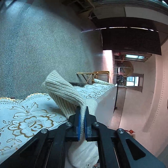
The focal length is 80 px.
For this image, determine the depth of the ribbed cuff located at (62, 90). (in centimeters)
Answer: 12.0 cm
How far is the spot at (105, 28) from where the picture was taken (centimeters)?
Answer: 240.2 cm
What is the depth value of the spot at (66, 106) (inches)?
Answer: 5.1 in
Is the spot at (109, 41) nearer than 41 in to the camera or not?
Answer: no
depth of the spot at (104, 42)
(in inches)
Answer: 102.6 in
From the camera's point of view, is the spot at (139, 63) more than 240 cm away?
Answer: yes
